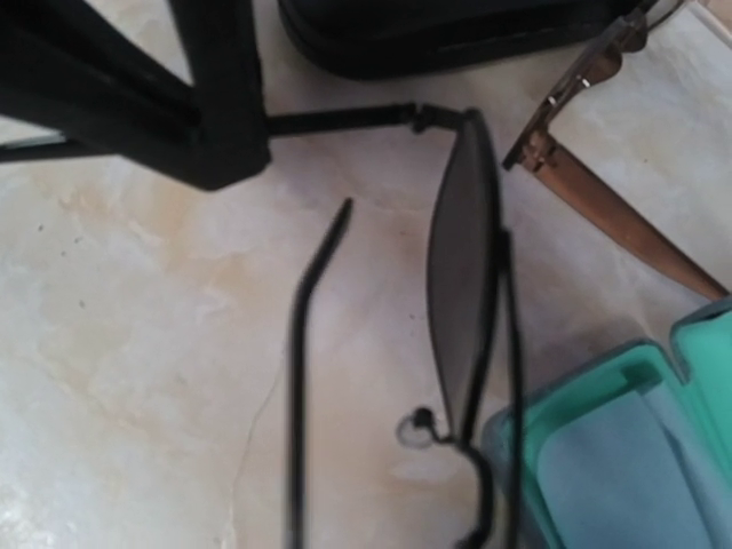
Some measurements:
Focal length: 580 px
Q1. From the camera, how far is the point at 711,408? A rough figure will do. Tell me briefly.
A1. That's 6 in.

Q2. The point at 455,304: less than 8 in from camera?
A2. Yep.

Q3. So how far is the point at 71,267 from the point at 607,500? A rough figure will do. Tell me briefly.
A3. Looks like 7 in.

Q4. Depth of the point at 71,267 from the viewer? A rough figure will do. Tell me briefly.
A4. About 7 in.

Q5. Tell me whether the point at 444,105 is closer to the camera than the point at 89,259.
A5. Nope.

Q6. Checking: how far is the point at 607,500 from my camera right now? A rough figure will do. Tell me briefly.
A6. 7 in or so.

Q7. How far is the point at 384,60 from where the picture was taken? A rough figure will do. Tell me briefly.
A7. Roughly 7 in from the viewpoint.

